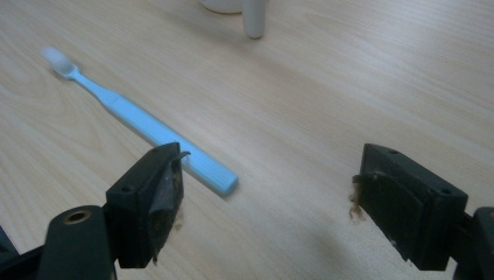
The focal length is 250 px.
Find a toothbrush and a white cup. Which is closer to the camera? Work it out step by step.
Toothbrush: at (200, 166), depth ~ 14.6 cm
White cup: at (258, 14), depth ~ 18.7 cm
Compare the depths: 14.6 < 18.7
Closer: toothbrush
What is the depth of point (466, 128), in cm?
14.5
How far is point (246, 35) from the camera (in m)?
0.201
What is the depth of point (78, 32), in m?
0.225
